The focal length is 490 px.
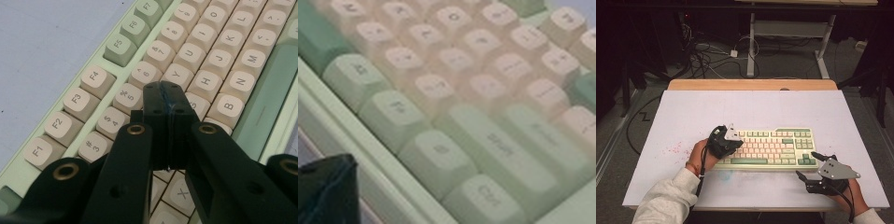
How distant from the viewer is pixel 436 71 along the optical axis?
7.89 inches

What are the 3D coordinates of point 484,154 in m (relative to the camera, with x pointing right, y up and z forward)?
(0.013, -0.015, 0.165)

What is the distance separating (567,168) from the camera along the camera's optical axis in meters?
0.165

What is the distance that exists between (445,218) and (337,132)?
50mm

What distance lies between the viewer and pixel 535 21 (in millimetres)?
242

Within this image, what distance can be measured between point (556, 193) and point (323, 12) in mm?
124

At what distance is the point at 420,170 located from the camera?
16.1 centimetres

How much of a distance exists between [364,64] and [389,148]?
0.122ft

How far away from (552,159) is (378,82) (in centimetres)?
6.8

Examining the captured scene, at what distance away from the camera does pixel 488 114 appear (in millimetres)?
185

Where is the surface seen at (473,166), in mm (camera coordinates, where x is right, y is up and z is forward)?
(9, -18, 162)

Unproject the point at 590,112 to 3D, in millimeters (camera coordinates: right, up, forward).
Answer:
(58, 0, 194)

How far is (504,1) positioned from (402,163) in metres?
0.117

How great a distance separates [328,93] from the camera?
0.184 metres

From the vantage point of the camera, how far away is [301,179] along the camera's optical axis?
8.8 centimetres

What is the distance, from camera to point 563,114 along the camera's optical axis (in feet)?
0.616

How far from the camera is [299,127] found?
190 millimetres
